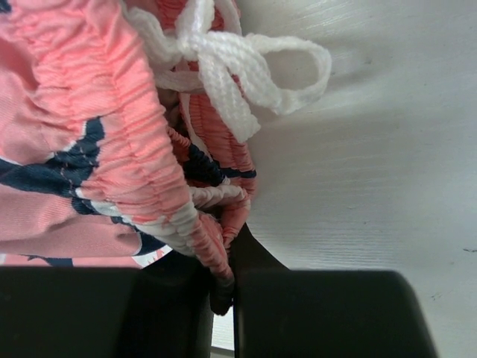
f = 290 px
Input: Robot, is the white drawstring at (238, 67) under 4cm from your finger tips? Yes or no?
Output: no
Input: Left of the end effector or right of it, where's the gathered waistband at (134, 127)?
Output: left
